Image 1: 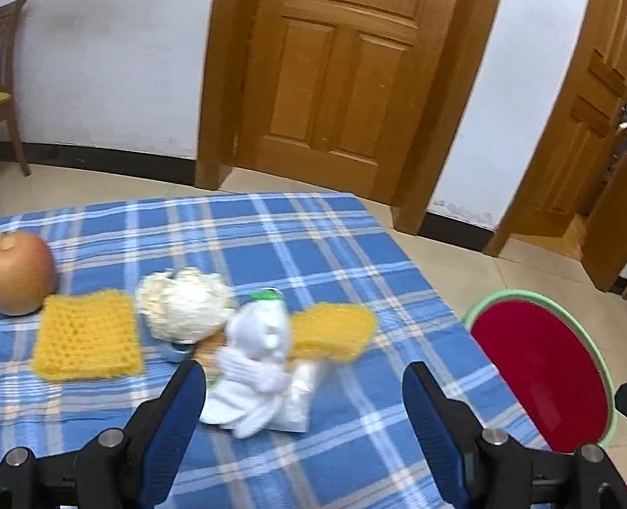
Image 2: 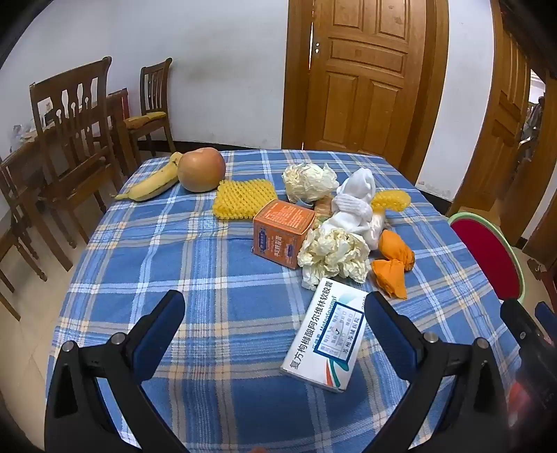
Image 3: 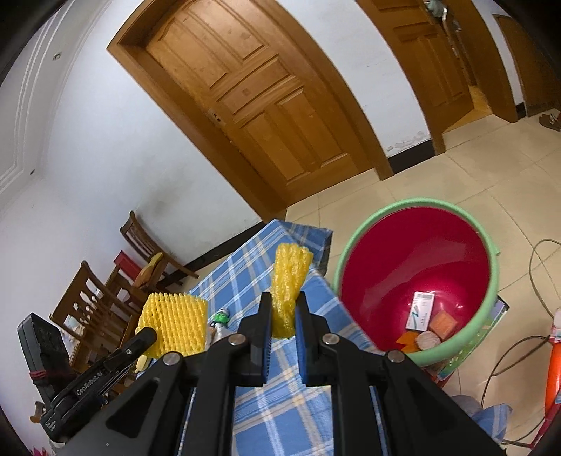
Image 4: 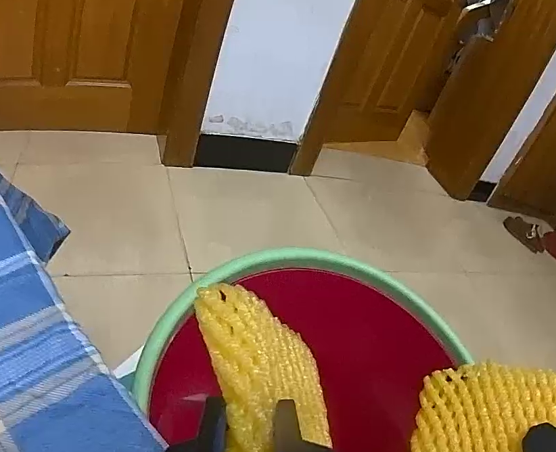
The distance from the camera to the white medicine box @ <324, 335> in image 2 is 14.2 centimeters.
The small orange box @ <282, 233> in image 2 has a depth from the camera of 18.6 centimeters.
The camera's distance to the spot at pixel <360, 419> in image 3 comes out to 4.0 centimeters.
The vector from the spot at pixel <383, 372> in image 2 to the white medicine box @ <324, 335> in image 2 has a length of 6.6 centimeters.
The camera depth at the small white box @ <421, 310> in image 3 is 37.4 centimeters.
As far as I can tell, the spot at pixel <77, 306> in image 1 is 23.1 centimeters from the camera.
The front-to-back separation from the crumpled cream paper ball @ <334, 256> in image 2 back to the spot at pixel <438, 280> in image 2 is 2.6 centimeters.
